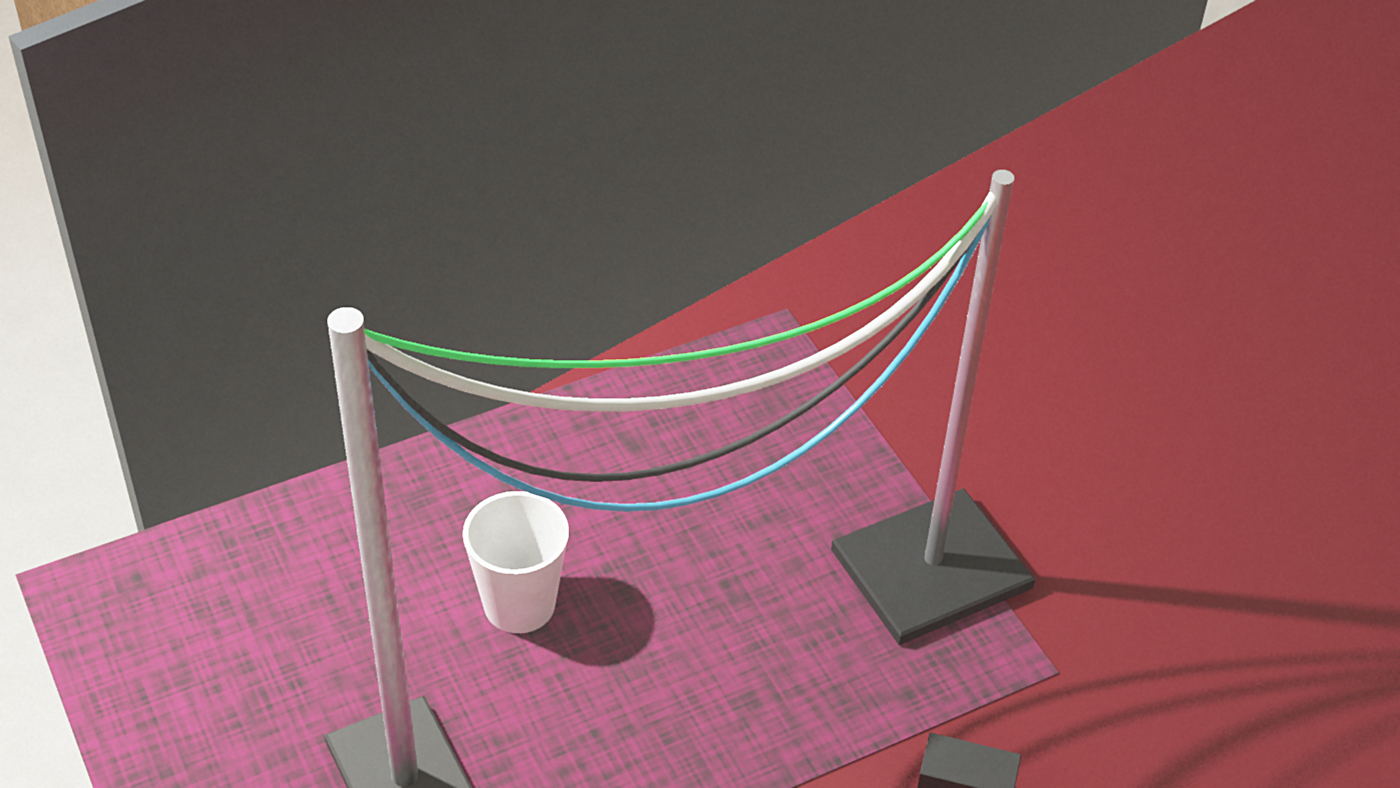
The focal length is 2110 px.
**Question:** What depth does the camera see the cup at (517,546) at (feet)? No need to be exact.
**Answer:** 5 feet

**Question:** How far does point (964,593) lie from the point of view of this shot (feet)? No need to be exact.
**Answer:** 5 feet

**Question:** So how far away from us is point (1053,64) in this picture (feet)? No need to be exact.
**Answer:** 8 feet

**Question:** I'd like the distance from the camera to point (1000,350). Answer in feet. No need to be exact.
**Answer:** 6 feet

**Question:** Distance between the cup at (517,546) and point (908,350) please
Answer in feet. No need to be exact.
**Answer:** 1 foot

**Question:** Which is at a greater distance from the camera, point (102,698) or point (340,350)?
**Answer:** point (102,698)

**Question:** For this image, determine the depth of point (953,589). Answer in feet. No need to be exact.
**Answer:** 5 feet

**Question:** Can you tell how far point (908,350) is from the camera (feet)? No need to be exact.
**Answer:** 4 feet

